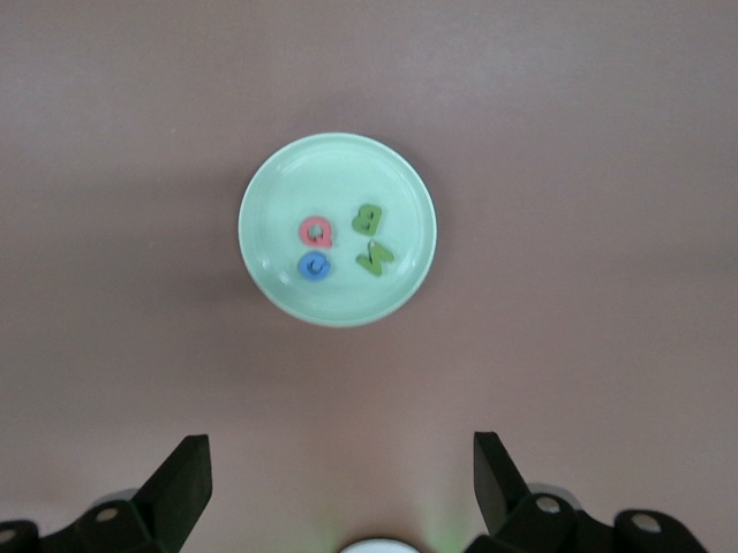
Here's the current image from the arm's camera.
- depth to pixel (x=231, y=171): 45.2 cm
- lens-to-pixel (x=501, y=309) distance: 50.0 cm
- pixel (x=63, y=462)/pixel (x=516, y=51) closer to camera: Pixel (x=516, y=51)
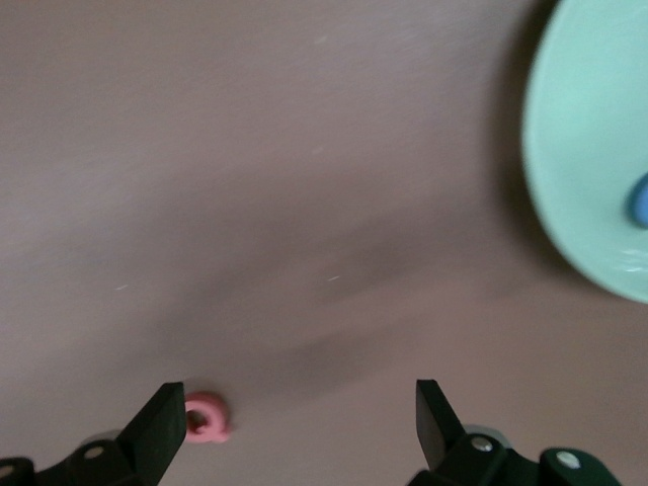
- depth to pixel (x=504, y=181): 20.7 cm
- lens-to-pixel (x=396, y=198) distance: 21.1 cm
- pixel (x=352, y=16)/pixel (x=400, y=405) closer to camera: Pixel (x=352, y=16)
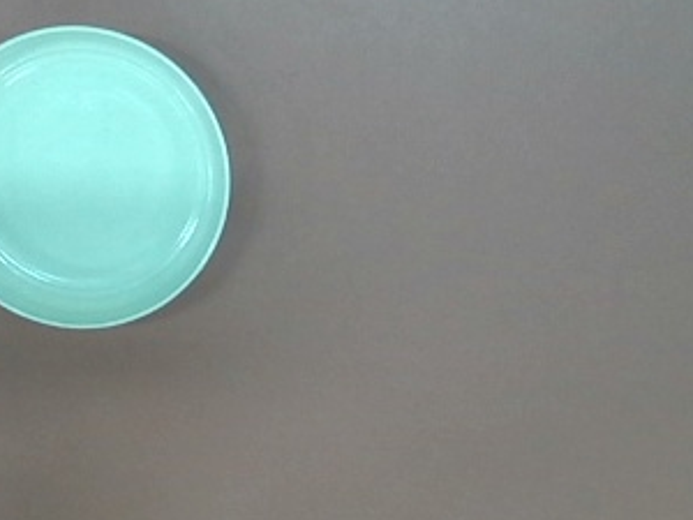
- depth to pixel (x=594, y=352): 66.4 cm
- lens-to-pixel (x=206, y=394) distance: 63.5 cm
